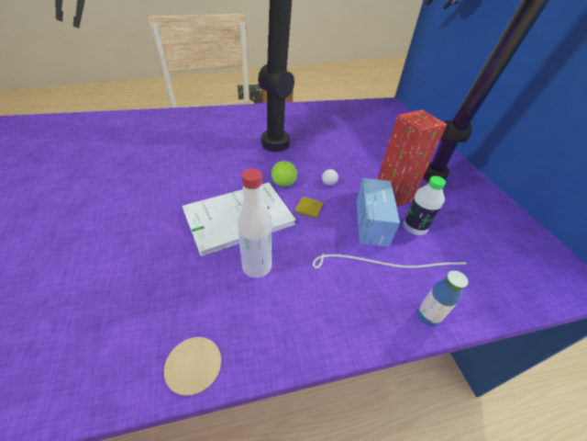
**Tell me how much more distant the bottle seen at column 425, row 207 is than the spot at pixel column 172, row 363. Report lengths in cm.**
17.6 cm

**Tell me how far into the scene the tile seen at column 309, row 208 sits, measured from the camera. Report lengths in cm.**
73.2 cm

**Distance of the spot at pixel column 213, row 236 from the lens (cm)?**
63.8 cm

**Which has more distance from the camera: the spot at pixel column 456, row 297 or the spot at pixel column 182, row 132?**
the spot at pixel column 182, row 132

